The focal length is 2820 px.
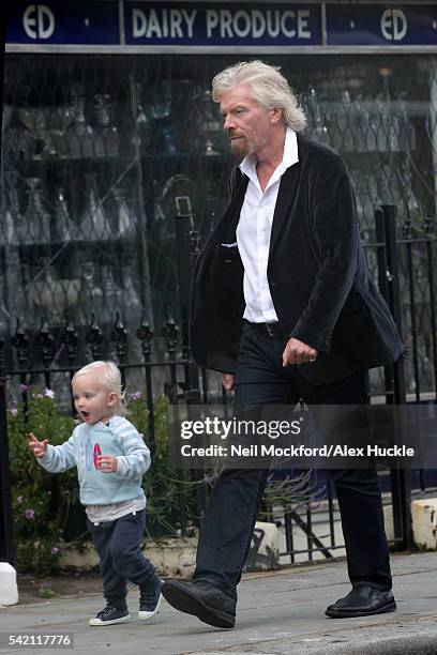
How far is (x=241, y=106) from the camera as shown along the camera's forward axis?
9779 millimetres

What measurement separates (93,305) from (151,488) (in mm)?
2958

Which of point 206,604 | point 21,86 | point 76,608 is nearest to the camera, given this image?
point 206,604

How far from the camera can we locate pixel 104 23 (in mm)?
15845

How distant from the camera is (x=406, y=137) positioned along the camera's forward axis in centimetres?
1747

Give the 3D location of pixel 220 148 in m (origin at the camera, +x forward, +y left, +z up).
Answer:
(16.81, -0.01, 1.07)

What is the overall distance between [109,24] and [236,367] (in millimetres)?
6108

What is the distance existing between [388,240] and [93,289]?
280 centimetres

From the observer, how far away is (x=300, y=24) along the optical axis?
1661 centimetres

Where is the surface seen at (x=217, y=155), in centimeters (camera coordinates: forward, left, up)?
(1681, 0, 102)

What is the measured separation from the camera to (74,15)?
15703 millimetres

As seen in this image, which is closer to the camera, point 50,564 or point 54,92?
point 50,564

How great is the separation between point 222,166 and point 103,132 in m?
0.86

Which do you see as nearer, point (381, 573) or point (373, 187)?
point (381, 573)

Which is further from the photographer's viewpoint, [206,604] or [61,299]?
[61,299]

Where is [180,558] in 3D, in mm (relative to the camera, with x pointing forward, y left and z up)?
(13152, 177, -1075)

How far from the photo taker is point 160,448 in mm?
13535

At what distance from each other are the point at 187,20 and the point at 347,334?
6.63 m

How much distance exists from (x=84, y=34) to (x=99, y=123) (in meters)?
0.67

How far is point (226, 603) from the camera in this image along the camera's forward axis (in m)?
9.47

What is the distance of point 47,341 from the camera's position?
13230 millimetres

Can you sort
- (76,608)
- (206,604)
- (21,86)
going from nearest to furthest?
(206,604), (76,608), (21,86)

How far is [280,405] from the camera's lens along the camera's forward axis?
9.86 m
